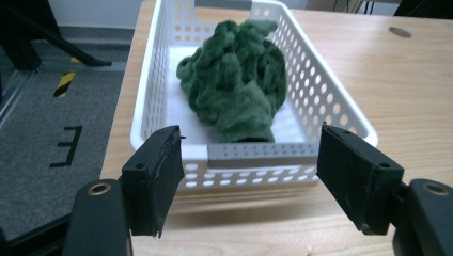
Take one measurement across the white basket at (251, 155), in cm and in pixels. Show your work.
Actual span: about 17.3 cm
Edge pixels: (138, 95), (349, 95)
Span in the image = 349 - 138 = 211 px
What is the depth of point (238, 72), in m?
0.20
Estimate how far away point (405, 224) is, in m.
0.06
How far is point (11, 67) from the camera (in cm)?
113.6
